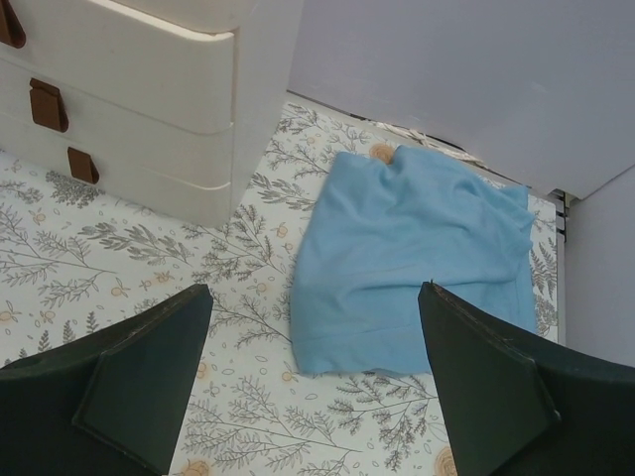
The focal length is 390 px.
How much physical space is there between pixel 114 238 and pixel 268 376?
0.201 m

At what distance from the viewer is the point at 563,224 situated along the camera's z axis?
0.547 metres

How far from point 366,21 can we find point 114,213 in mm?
347

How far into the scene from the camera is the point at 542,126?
0.490m

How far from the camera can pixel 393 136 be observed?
1.764 feet

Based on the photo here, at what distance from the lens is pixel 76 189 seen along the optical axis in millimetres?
393

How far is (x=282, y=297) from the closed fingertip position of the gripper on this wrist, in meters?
0.251

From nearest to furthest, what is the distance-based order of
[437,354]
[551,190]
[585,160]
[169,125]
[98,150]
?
1. [437,354]
2. [169,125]
3. [98,150]
4. [585,160]
5. [551,190]

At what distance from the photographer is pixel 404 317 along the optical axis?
366 mm

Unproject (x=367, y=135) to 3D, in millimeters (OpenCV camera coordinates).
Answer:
(66, -141, 514)

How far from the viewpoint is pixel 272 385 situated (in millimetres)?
357

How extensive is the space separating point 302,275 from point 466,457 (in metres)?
0.287

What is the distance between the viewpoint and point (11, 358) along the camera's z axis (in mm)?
320

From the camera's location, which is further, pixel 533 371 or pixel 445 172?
pixel 445 172

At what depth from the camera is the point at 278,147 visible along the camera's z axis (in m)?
0.473

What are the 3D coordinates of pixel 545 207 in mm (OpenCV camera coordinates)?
(311, -47, 530)

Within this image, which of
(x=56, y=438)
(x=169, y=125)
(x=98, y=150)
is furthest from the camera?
(x=98, y=150)

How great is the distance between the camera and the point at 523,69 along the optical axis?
43.9cm

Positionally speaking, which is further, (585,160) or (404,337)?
(585,160)

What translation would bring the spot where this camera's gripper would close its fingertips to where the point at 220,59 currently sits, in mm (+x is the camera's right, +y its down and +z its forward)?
(-54, -123, 71)

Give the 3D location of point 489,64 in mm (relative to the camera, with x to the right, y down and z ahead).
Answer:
(198, -205, 446)

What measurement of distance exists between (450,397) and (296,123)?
43.3 cm

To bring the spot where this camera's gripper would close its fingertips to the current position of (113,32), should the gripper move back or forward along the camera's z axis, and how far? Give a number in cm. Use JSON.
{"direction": "forward", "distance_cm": 6.6}

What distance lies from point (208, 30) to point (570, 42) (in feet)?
1.265

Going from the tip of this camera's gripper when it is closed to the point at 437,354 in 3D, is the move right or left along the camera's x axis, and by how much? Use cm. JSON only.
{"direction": "right", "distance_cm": 4.1}

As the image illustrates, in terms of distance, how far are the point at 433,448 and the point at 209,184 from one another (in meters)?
0.318

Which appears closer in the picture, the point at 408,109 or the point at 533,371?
the point at 533,371
